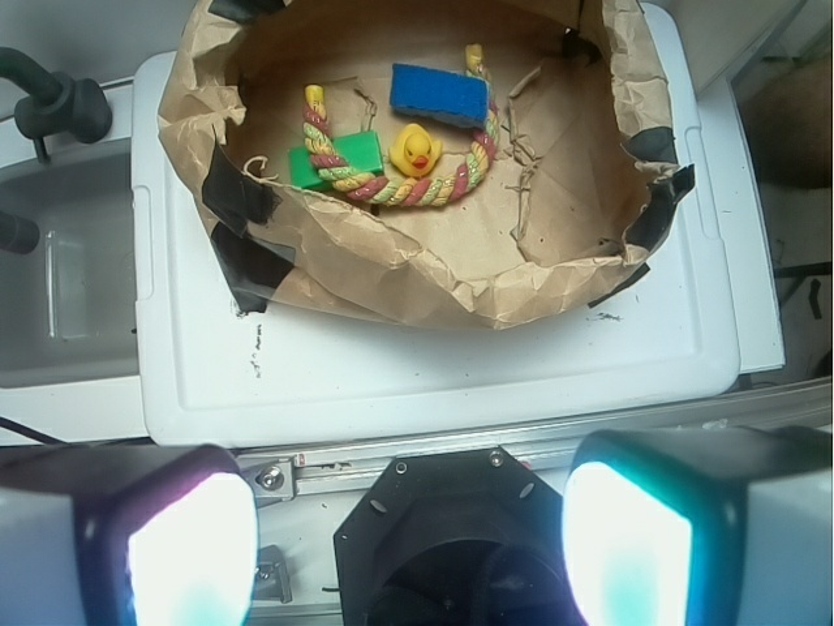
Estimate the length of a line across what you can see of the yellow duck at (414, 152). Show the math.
True span: about 2.9 cm
Edge pixels: (400, 170), (428, 136)
Span in pixels = sqrt((428 - 400)^2 + (170 - 136)^2) = 44 px
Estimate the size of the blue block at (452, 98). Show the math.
True span: about 6.5 cm
Edge pixels: (393, 86), (486, 106)
Span in pixels = sqrt((486 - 393)^2 + (106 - 86)^2) = 95 px
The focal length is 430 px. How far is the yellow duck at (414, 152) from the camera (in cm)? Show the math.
Distance from the camera = focal length * true span / span in pixels = 430 * 2.9 / 44 = 28.3 cm
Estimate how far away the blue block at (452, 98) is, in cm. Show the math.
Distance from the camera = focal length * true span / span in pixels = 430 * 6.5 / 95 = 29.4 cm
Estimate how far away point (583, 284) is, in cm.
18.6
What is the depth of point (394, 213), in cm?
30.1
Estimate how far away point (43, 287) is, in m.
0.32
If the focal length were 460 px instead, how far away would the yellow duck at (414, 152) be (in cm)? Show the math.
Distance from the camera = focal length * true span / span in pixels = 460 * 2.9 / 44 = 30.3 cm
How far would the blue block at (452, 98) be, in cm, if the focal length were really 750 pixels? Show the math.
Distance from the camera = focal length * true span / span in pixels = 750 * 6.5 / 95 = 51.3 cm
